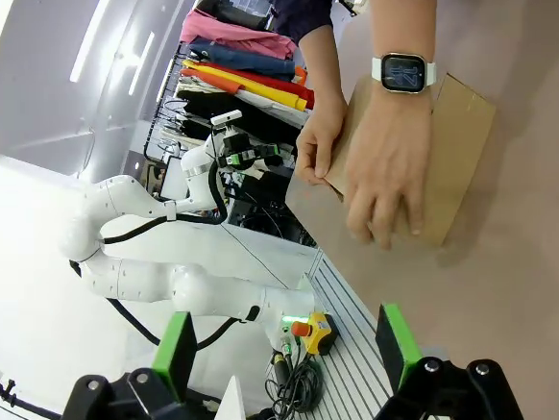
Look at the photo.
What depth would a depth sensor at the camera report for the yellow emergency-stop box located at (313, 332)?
0.8 meters, roughly.

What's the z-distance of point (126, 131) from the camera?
It's roughly 5.3 meters from the lens.

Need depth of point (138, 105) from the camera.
Somewhere near 5.6 meters.

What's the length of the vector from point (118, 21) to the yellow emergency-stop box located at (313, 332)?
Around 4.0 meters, point to point.

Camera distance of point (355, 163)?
I'd estimate 0.3 meters.

